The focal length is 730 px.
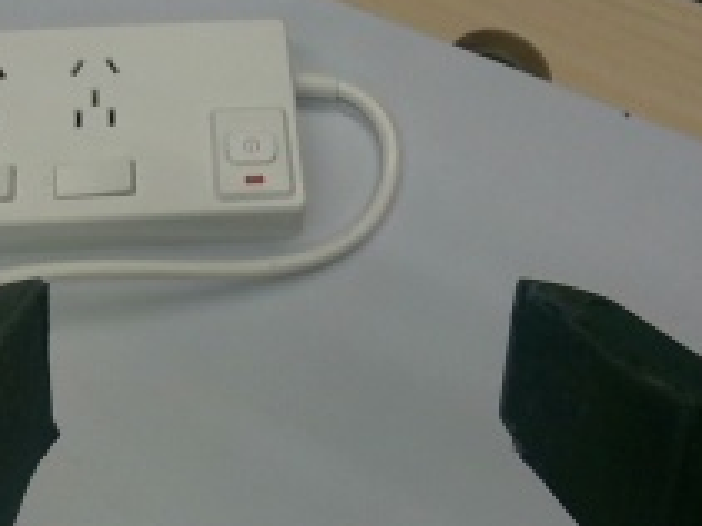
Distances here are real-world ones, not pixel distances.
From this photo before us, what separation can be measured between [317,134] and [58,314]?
0.127m

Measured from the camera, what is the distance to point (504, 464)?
0.263 m

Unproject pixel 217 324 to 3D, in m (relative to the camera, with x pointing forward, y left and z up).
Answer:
(0.264, 0.050, -0.023)

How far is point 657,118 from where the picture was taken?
35.6 centimetres

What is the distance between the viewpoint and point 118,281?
0.263 metres

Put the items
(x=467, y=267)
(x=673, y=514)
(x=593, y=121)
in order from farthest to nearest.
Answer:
(x=593, y=121)
(x=467, y=267)
(x=673, y=514)

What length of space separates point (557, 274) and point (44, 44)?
8.53 inches

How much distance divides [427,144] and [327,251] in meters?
0.066

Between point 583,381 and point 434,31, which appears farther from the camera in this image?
point 434,31

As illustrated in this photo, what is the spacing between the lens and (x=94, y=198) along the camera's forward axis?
0.813 ft

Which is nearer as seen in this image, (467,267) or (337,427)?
(337,427)

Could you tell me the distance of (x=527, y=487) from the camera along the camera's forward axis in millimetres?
262

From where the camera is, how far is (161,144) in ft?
0.855

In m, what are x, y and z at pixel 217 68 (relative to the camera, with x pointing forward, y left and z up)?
(0.277, 0.052, 0.075)

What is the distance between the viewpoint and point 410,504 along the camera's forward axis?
25.3 centimetres

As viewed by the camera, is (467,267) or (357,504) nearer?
(357,504)

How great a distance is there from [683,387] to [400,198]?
0.220 metres

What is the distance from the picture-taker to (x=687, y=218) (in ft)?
1.023

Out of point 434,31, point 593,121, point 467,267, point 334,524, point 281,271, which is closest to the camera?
point 334,524

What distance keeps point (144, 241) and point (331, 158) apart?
8.3 centimetres

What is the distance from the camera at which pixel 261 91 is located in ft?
0.906

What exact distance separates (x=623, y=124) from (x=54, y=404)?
9.95 inches

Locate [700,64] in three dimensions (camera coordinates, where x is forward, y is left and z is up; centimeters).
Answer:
(37.1, -15.7, 9.1)
